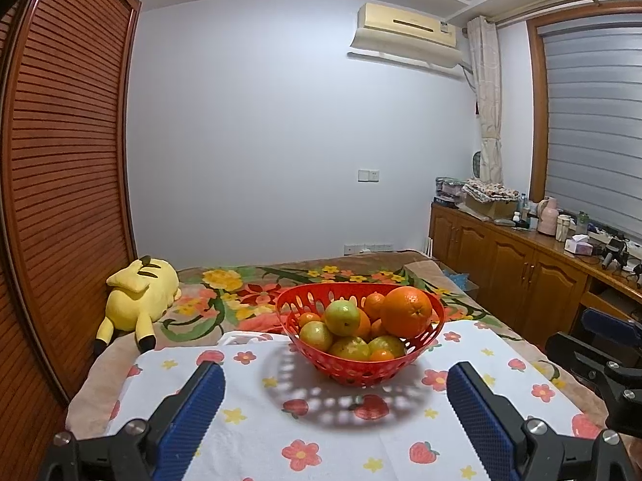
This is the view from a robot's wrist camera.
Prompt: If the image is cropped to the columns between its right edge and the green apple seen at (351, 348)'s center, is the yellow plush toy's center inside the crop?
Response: No

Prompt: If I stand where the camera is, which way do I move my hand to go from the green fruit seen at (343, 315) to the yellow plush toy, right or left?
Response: Left

